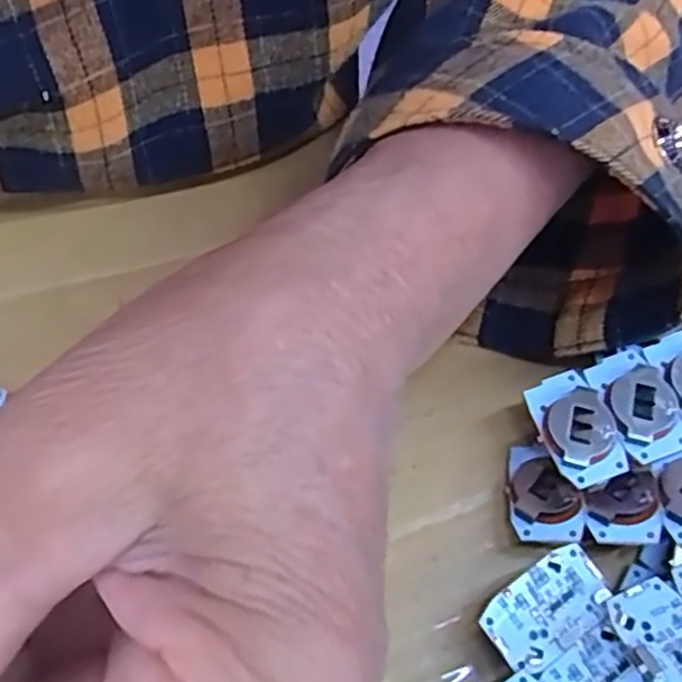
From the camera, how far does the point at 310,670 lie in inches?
3.78

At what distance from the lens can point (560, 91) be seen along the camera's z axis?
16.3cm

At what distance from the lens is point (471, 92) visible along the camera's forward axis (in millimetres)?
163

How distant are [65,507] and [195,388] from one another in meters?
0.024

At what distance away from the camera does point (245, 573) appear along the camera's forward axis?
0.100 metres

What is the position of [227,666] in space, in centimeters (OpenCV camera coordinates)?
(-1.5, 4.2, 9.6)

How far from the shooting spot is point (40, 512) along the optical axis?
10.4 centimetres

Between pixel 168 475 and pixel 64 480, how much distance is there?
0.014 metres

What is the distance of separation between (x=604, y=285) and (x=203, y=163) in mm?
129

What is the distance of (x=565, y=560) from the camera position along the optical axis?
0.177 metres

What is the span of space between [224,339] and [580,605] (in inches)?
4.42

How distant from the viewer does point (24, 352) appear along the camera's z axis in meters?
0.208

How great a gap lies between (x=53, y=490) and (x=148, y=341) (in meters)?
0.025

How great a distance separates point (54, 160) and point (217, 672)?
16.3cm

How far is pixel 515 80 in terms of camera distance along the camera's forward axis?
0.538 feet

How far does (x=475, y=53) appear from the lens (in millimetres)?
174

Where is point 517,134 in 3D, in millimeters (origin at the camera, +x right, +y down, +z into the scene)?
(38, -45, 157)

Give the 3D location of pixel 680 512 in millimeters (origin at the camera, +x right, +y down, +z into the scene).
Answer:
(83, 42, 182)
